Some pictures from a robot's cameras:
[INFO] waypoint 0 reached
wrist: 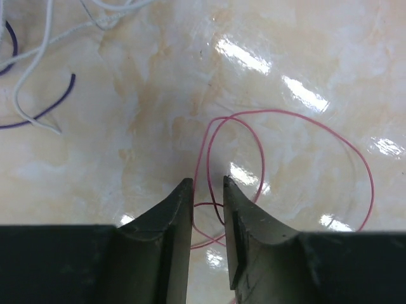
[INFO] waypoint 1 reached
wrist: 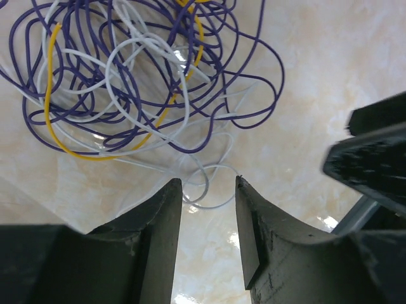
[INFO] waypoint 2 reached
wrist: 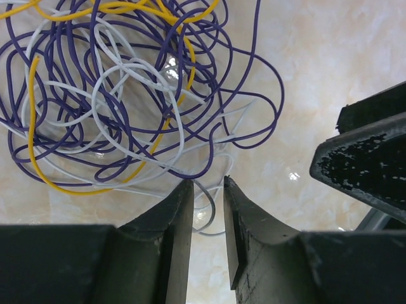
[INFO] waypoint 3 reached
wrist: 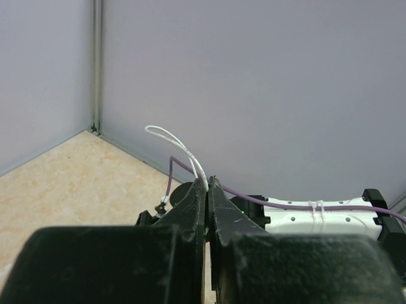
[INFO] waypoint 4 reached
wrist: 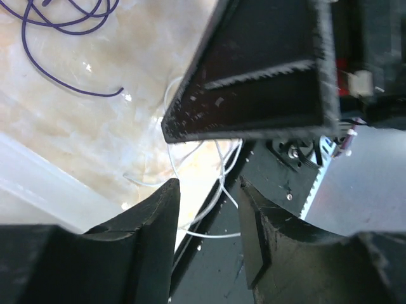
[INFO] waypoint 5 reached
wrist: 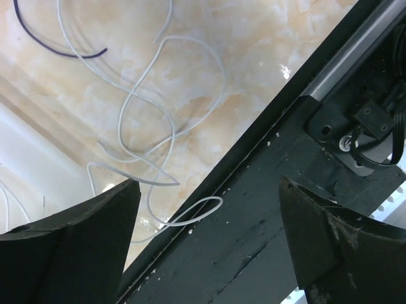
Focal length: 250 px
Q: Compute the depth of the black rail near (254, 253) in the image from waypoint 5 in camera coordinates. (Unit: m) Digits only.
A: 0.222
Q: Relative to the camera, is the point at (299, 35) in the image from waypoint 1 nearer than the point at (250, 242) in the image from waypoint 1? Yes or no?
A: No.
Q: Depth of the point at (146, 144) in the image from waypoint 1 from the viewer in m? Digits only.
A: 0.181
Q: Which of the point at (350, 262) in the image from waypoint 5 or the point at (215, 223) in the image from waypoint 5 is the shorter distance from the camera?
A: point at (350, 262) in the image from waypoint 5
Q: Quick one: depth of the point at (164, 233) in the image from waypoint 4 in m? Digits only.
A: 0.103
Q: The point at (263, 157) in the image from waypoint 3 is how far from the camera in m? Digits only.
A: 0.773
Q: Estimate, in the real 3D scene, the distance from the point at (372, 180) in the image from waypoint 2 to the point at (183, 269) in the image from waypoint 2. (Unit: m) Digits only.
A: 0.080
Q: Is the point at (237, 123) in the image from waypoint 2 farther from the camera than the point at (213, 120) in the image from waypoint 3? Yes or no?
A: No.
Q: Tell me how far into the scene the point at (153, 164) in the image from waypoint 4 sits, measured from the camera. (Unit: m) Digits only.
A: 0.212
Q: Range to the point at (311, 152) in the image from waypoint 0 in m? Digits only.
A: 0.153
